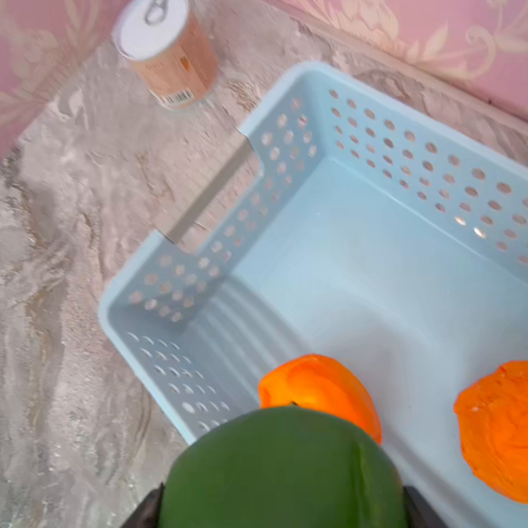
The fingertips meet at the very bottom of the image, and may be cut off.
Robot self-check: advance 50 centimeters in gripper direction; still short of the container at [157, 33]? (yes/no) no
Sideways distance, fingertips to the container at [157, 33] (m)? Estimate: 0.109 meters left.
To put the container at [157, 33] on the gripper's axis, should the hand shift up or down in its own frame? Move the gripper up.
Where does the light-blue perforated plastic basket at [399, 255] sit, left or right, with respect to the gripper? Right, judging by the image.
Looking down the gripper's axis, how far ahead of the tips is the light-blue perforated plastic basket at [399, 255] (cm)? About 19.7 centimeters along the axis.
